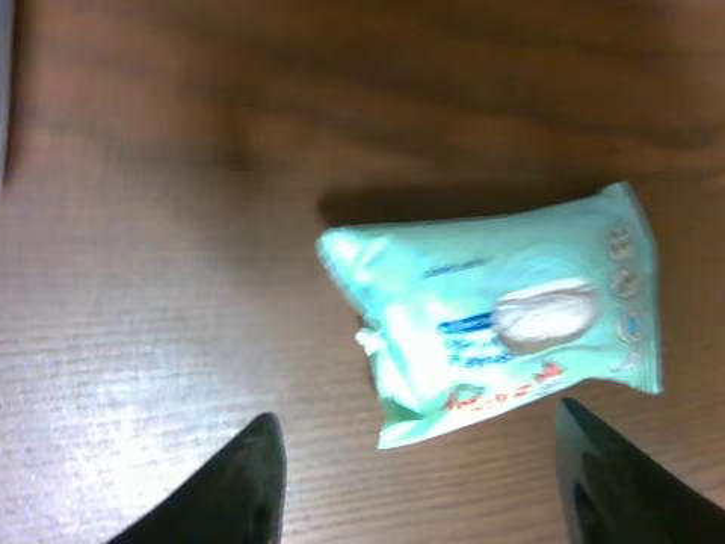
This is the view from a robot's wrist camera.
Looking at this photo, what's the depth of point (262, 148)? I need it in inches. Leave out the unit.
6.2
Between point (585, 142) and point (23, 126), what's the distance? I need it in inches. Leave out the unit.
7.4
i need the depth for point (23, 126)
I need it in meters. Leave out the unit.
0.141
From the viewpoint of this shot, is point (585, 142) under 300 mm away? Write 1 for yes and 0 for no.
1
